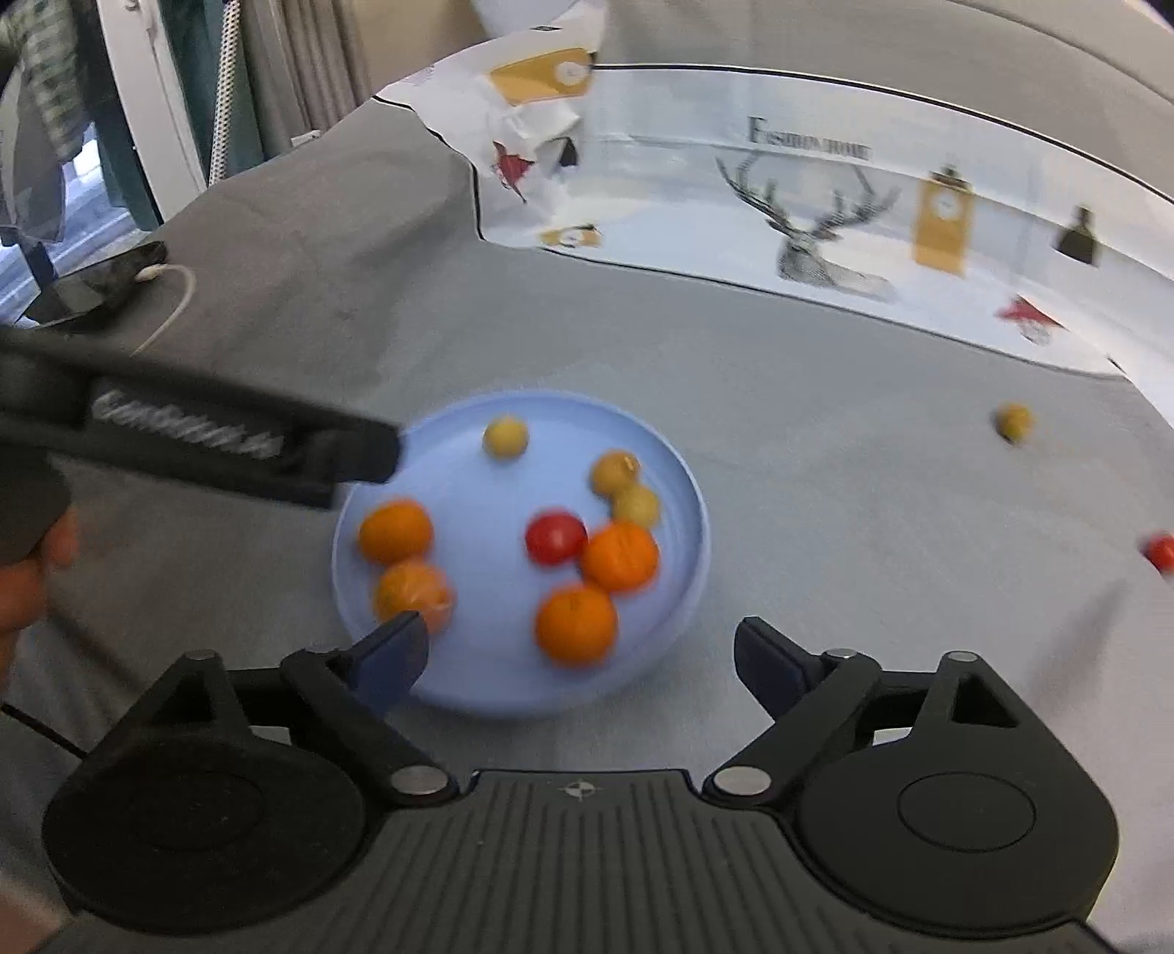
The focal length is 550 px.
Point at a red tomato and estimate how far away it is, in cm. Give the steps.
Pixel: (556, 538)
Edges: (525, 545), (587, 530)
Span in pixels = sqrt((587 - 525)^2 + (545 - 530)^2) = 64 px
Actual span: about 3.1 cm
Distance from the camera = focal length * actual span / span in pixels = 550 * 3.1 / 64 = 26.6 cm
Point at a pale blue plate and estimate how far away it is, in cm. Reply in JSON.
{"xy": [683, 514], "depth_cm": 27.7}
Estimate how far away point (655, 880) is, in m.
0.04
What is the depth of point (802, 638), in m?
0.25
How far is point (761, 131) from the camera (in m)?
0.45
